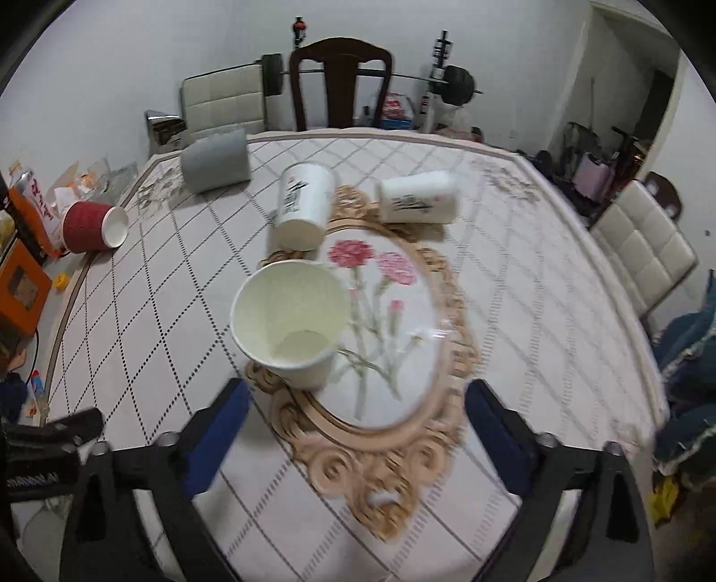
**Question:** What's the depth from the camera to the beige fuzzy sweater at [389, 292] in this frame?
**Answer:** I don't see a beige fuzzy sweater.

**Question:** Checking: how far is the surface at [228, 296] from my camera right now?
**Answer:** approximately 26.6 cm

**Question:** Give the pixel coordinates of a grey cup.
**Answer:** [217, 161]

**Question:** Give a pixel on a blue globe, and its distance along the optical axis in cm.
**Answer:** I don't see a blue globe.

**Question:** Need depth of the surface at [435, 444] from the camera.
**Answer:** approximately 20.1 cm

